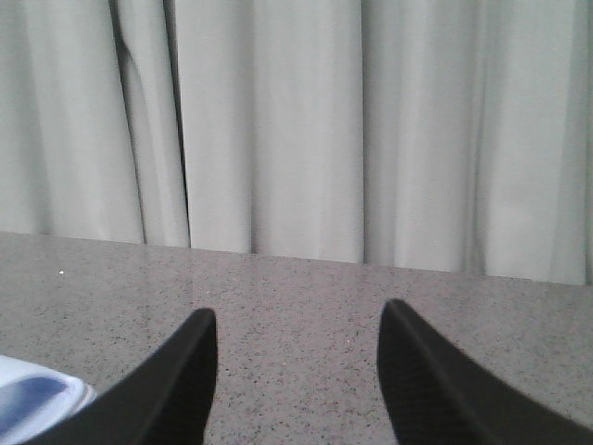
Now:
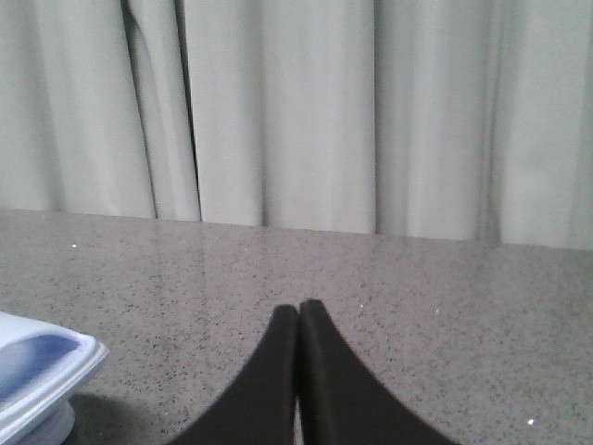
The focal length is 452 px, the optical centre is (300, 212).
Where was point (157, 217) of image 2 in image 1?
[145, 243]
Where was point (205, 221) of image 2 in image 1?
[194, 247]
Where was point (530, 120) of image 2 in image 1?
[514, 158]
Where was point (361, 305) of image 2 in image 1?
[348, 340]
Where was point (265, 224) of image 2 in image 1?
[254, 252]
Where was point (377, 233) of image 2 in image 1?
[365, 262]
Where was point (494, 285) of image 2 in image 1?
[478, 320]
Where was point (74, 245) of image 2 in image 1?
[61, 271]
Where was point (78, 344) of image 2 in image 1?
[66, 386]
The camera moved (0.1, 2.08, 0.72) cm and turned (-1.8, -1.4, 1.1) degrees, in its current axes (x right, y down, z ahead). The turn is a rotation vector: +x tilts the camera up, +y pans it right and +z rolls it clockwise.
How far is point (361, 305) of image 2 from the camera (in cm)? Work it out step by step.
Match in image 1: (348, 340)
Lens distortion: small
Without the rotation = (348, 340) rotated by (1.8, 1.4, -1.1) degrees = (361, 324)
Parallax in y = 324 - 305 = 19 px
Pixels from centre = 324 - 212 = 112 px
Depth = (focal length · move down - pixels from centre · move ahead) / parallax = (452 · 2.08 - 112 · 0.72) / 19 = (940.16 - 80.64) / 19 = 859.52 / 19 = 45.2 cm
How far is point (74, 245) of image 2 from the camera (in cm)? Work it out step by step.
Match in image 1: (61, 271)
Lens distortion: small
Without the rotation = (61, 271) rotated by (1.8, 1.4, -1.1) degrees = (77, 260)
Parallax in y = 260 - 245 = 15 px
Pixels from centre = 260 - 212 = 48 px
Depth = (focal length · move down - pixels from centre · move ahead) / parallax = (452 · 2.08 - 48 · 0.72) / 15 = (940.16 - 34.56) / 15 = 905.6 / 15 = 60.4 cm
